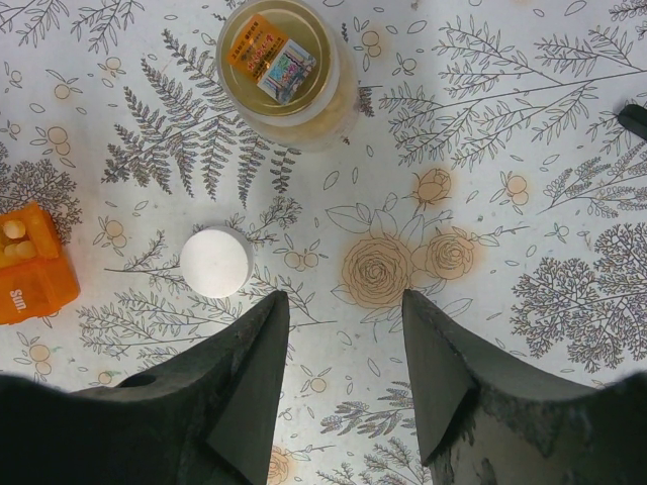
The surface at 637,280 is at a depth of 23 cm.
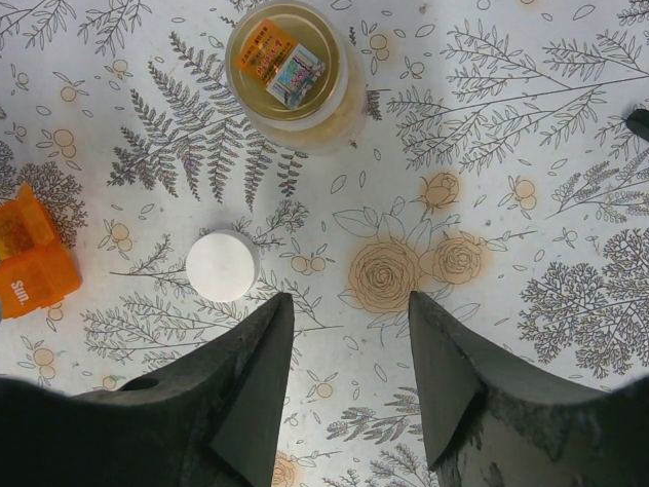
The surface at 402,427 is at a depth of 26 cm.
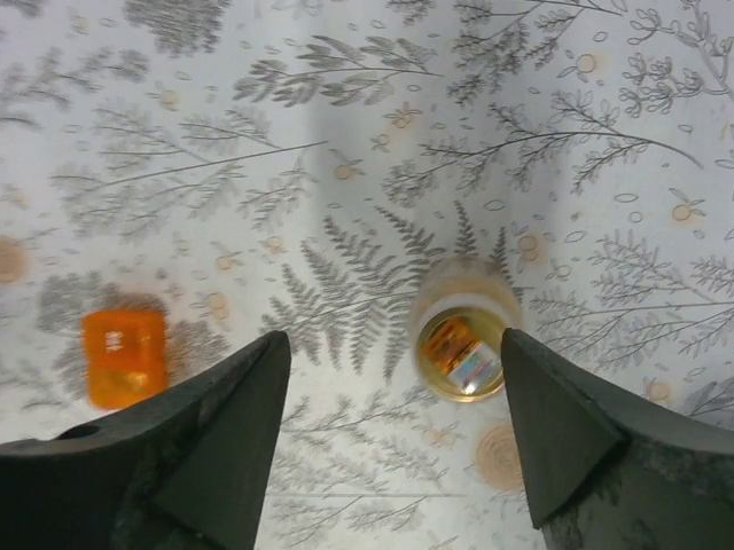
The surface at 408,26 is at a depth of 25 cm.
